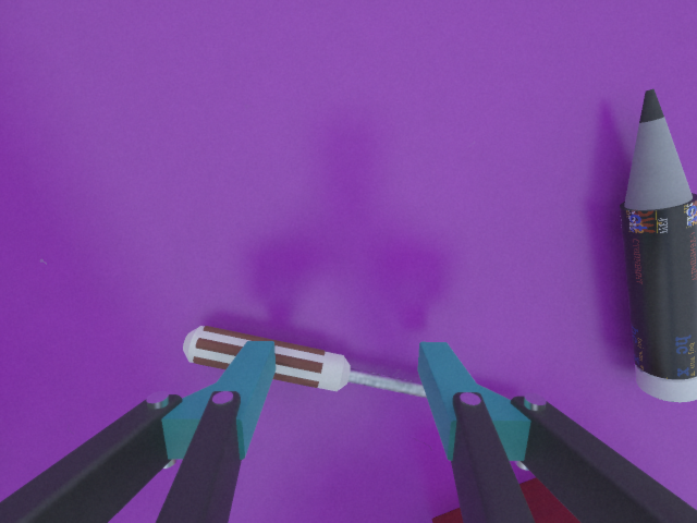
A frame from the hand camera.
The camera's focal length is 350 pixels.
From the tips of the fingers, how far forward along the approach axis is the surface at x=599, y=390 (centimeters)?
The surface at x=599, y=390 is 1.5 centimeters ahead.
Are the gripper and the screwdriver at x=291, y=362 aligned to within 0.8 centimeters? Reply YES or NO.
NO.
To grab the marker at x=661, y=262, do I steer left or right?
Right.
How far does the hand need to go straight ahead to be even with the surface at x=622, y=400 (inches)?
That'd be 0.6 inches.
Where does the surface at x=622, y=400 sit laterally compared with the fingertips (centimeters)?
For the surface at x=622, y=400: 10.8 centimeters right.
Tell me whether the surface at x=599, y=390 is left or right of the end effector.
I'm going with right.
